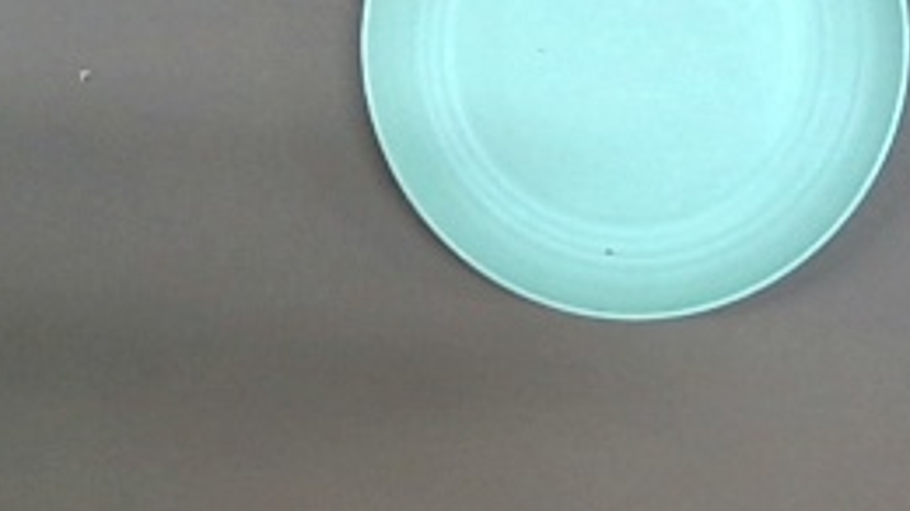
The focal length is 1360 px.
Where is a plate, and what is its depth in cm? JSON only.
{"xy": [638, 1], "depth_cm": 58.0}
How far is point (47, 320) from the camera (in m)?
0.609
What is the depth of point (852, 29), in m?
0.578
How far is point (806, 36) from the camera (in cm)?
58.2
